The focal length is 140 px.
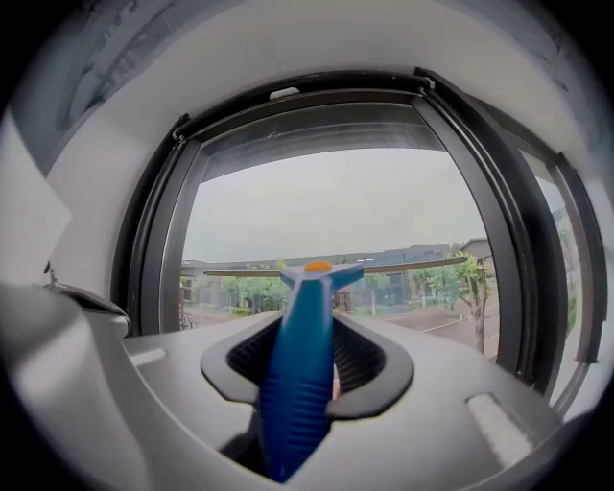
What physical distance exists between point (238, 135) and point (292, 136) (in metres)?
0.199

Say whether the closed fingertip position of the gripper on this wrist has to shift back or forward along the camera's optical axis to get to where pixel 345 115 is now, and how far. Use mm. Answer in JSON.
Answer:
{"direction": "forward", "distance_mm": 223}

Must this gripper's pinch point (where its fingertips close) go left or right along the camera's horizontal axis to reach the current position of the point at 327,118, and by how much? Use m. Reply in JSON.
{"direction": "right", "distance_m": 0.057}

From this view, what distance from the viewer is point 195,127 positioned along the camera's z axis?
0.309 metres

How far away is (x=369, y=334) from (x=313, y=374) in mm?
36

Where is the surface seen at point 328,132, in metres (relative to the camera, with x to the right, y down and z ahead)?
(0.048, -0.288, 0.326)

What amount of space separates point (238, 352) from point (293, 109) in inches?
21.79

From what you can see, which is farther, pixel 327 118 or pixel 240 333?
pixel 327 118

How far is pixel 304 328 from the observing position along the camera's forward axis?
74mm

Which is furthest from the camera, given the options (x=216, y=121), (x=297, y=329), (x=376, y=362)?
(x=216, y=121)

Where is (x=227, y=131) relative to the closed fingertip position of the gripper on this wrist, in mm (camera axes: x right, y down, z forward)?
(-282, -441, 287)

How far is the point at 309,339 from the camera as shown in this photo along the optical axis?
7.1cm

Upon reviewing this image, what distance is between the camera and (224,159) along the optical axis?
372 mm

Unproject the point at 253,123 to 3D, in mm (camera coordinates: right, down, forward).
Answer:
(-187, -394, 381)

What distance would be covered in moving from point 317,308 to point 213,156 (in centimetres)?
54.6

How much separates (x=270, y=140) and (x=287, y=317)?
44.3 cm

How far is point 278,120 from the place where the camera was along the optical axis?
1.200ft

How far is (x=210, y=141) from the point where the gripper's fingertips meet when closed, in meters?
0.629

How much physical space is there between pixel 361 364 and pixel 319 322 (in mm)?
33

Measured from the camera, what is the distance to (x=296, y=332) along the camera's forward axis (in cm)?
7.4

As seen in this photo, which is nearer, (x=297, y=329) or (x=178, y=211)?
(x=297, y=329)

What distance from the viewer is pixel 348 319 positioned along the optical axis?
3.28 inches

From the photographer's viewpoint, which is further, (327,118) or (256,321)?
(327,118)

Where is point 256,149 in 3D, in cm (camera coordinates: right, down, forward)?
(-15.2, -26.5, 35.6)

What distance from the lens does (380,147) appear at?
0.301 meters

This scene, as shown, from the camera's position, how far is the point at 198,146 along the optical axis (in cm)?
39.5

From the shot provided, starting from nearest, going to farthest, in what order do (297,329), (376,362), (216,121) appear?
(376,362), (297,329), (216,121)
